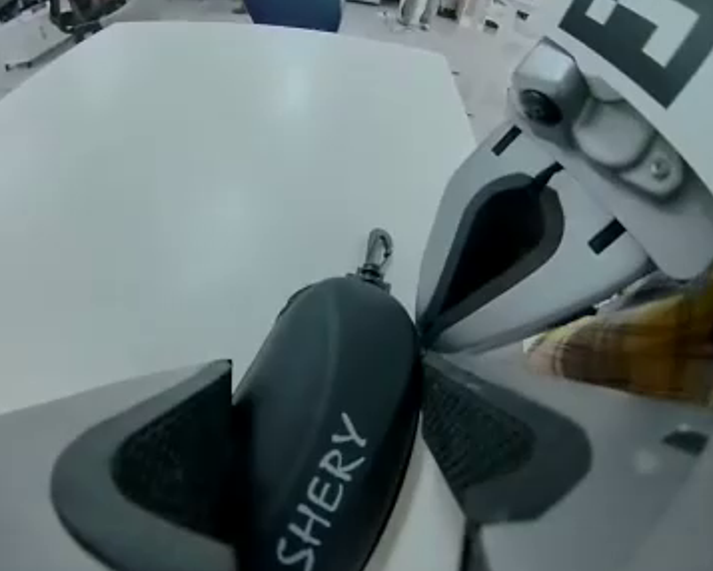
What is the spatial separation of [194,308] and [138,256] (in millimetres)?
55

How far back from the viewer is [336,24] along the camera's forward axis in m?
0.81

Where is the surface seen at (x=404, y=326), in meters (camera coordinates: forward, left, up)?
(0.131, -0.020, -0.017)

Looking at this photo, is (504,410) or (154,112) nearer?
(504,410)

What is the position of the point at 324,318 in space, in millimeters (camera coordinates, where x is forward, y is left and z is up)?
(122, 12, -13)

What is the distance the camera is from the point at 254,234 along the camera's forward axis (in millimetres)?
188

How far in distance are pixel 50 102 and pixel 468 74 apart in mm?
2749

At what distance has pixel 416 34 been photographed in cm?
236.0

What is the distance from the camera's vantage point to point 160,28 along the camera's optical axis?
308mm

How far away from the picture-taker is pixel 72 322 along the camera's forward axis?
13.6 cm

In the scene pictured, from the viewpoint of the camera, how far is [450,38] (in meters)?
2.45

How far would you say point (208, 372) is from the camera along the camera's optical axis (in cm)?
10.2

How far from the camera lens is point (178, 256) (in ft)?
0.56

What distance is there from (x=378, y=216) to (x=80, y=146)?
274 millimetres

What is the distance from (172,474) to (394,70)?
1.386 feet

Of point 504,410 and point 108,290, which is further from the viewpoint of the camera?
point 108,290

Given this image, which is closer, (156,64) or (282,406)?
(282,406)
